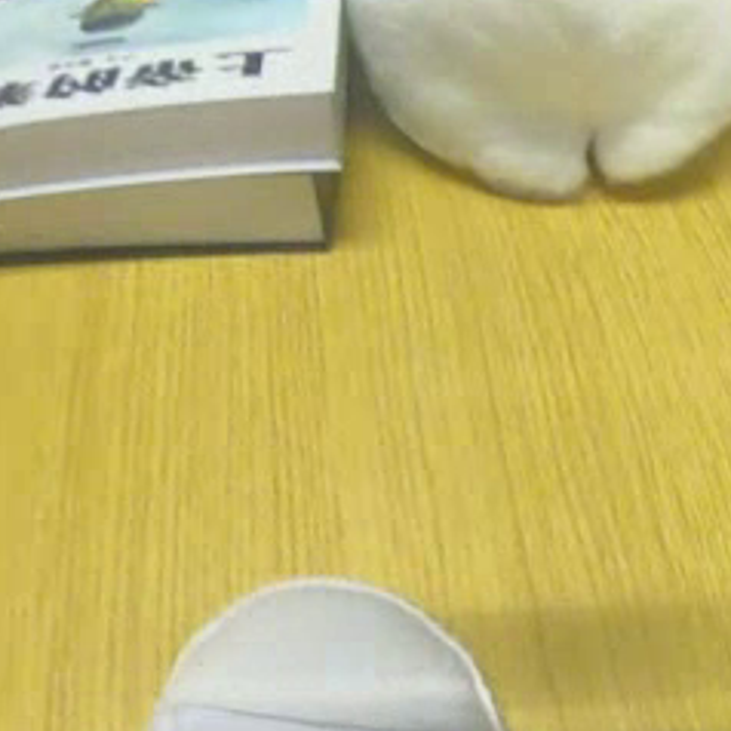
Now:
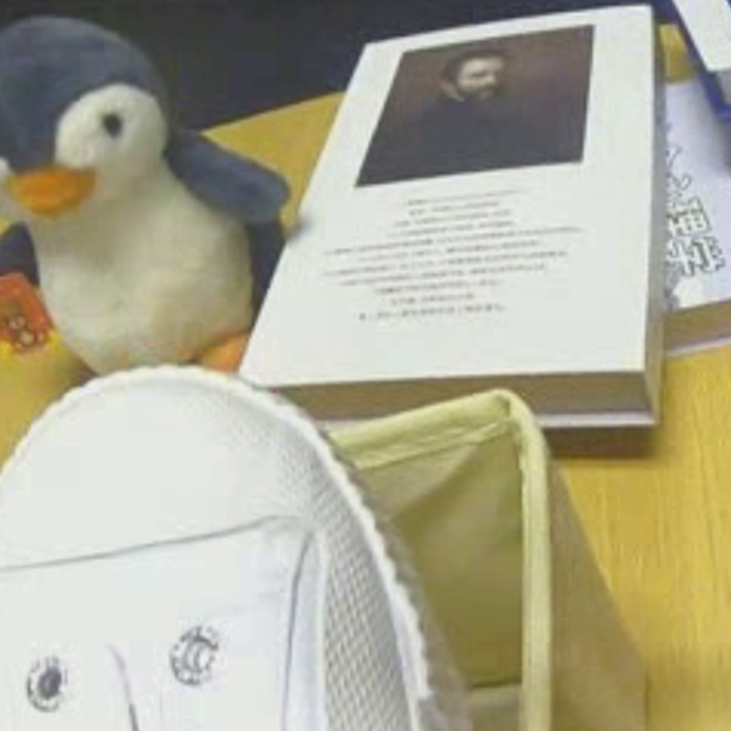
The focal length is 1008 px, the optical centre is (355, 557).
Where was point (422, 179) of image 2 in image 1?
out of view
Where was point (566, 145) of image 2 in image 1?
out of view
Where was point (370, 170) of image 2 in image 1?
out of view
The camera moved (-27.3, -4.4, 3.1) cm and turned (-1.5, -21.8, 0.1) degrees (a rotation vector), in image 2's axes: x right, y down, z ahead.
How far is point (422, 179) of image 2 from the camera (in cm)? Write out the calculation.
Same point in image 1: out of view, so can't triangulate
Depth ~ 43.2 cm
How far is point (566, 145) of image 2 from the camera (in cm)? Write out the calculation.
Same point in image 1: out of view, so can't triangulate
Depth ~ 40.7 cm
